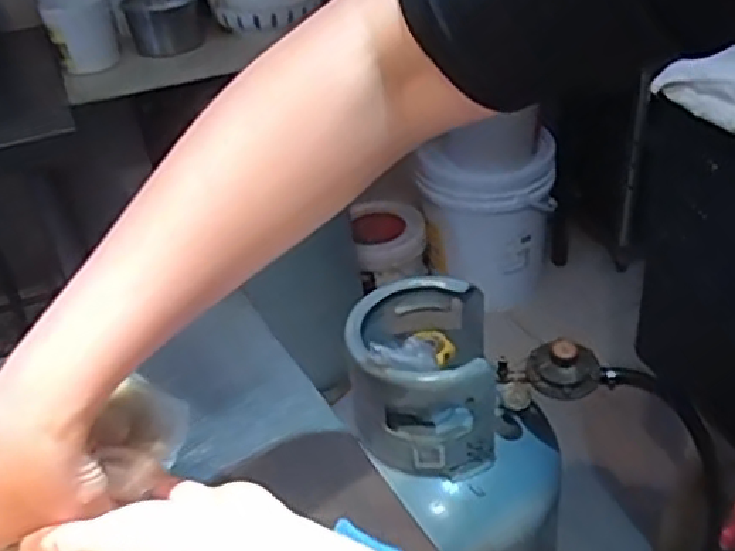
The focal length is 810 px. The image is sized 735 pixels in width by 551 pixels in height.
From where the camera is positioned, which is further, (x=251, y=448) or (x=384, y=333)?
(x=384, y=333)

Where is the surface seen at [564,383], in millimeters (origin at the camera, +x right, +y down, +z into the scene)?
(223, 122, 904)

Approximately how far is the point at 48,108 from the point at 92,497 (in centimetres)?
118.0

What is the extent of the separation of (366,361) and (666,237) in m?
0.473

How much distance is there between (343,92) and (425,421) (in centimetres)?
65.3

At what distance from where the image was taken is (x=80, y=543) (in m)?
0.362

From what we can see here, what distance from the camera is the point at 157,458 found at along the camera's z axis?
44.4 cm

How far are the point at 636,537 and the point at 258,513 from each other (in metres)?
1.223

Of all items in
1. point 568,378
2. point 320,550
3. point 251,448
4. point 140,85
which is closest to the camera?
point 320,550

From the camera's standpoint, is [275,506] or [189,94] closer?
[275,506]

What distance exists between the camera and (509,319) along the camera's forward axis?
1971 millimetres

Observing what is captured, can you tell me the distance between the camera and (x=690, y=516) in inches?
47.43

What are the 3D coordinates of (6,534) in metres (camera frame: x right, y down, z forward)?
(-0.168, 0.121, 0.386)

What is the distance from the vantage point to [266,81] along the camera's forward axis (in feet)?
1.179

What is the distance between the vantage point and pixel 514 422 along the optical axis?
3.189ft

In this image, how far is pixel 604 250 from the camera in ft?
6.887

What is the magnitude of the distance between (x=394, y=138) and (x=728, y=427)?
1.023 meters

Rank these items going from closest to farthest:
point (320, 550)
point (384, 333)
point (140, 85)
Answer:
point (320, 550), point (384, 333), point (140, 85)

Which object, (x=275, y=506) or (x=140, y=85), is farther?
(x=140, y=85)

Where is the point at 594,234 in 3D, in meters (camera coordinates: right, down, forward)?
(0.609, -0.110, 2.137)

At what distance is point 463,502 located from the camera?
96.0cm

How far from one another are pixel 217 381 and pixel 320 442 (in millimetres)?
124

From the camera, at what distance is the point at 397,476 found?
938 millimetres
